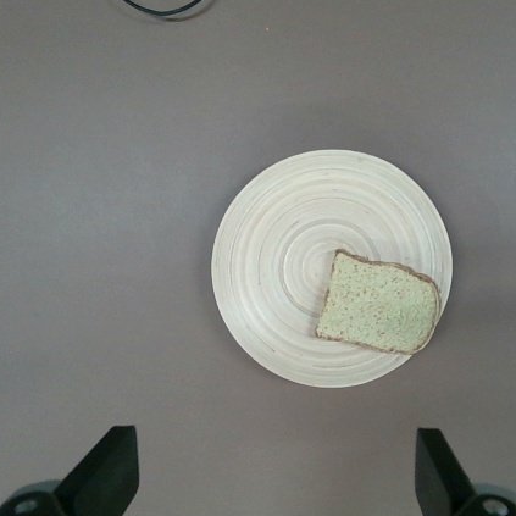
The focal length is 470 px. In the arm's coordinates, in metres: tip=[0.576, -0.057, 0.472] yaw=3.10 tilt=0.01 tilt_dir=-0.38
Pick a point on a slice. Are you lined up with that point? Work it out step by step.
Slice: at (382, 305)
Where the gripper would land: (303, 294)
Error right in the picture: about 0.100 m
Error up in the picture: about -0.012 m
Picture right, in the arm's axes = (cos(yaw), sin(yaw)) = (cos(3.10), sin(3.10)) = (-0.999, 0.042)
Picture up, in the arm's axes = (-sin(yaw), cos(yaw)) = (-0.042, -0.999)
Move = error right * picture right + error up * picture up = 0.100 * (-0.999, 0.042) + (-0.012) * (-0.042, -0.999) = (-0.099, 0.016) m
New position = tip + move = (0.576, -0.057) + (-0.099, 0.016) = (0.477, -0.041) m
Distance to move = sqrt((-0.099)^2 + 0.016^2) = 0.100 m
Lined up (within 0.02 m)? 0.100 >= 0.02, so no
